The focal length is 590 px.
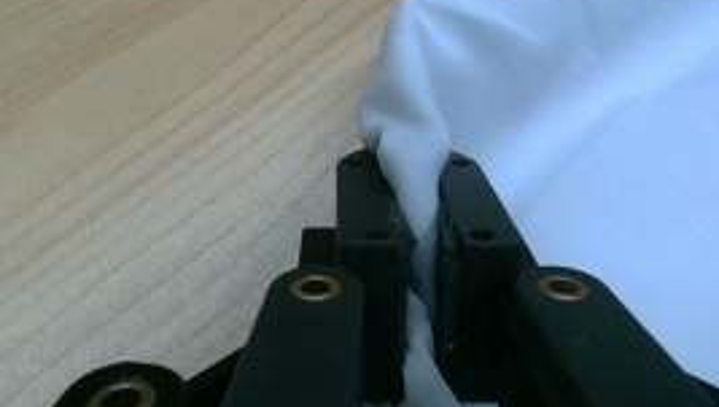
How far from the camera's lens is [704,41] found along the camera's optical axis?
13.7 centimetres

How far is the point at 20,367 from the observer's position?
0.099 m

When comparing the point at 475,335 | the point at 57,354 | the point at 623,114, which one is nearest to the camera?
the point at 475,335

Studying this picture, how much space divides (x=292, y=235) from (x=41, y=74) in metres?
0.069

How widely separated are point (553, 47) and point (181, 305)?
0.084 m

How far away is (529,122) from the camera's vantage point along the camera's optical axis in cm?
11.2

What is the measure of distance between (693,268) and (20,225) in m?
0.124

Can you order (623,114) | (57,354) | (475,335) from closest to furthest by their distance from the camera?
(475,335), (57,354), (623,114)

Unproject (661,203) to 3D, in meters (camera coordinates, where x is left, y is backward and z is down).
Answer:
(-0.056, -0.108, 0.000)

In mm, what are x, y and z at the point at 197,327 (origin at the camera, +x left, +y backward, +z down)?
(29, -104, 22)

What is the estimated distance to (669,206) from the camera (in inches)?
4.24

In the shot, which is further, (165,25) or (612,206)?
(165,25)

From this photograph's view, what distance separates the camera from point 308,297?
7.1cm

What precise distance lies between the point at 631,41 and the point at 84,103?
119 mm

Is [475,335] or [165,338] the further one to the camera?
[165,338]

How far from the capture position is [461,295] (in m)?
0.077

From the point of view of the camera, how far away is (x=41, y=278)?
106mm

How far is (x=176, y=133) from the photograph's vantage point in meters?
0.123

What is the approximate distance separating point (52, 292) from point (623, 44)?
0.124 m

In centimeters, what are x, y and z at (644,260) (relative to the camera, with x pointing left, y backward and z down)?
(-5.0, -10.1, 1.0)

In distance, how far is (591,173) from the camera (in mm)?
110

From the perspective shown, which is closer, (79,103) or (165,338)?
(165,338)

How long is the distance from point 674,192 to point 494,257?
0.182 ft
